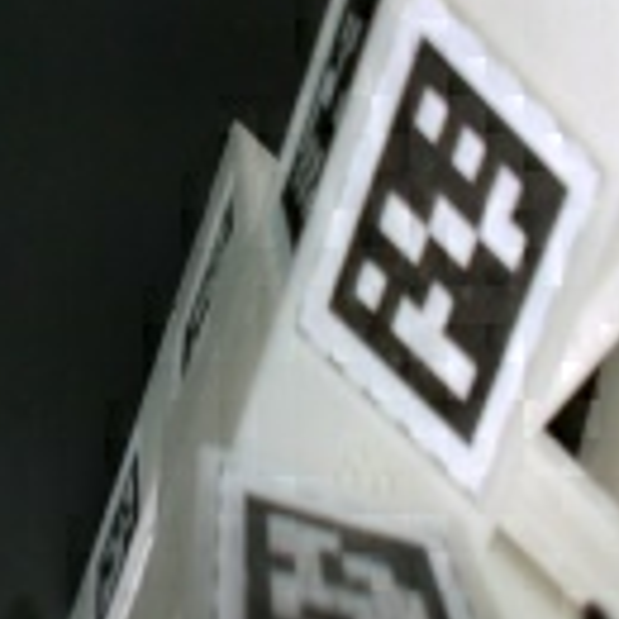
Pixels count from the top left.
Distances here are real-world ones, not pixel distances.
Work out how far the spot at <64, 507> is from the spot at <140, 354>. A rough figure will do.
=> 3cm
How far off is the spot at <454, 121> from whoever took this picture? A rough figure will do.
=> 9cm
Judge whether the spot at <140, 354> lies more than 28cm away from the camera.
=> no
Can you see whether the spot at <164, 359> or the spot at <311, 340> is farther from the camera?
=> the spot at <164, 359>
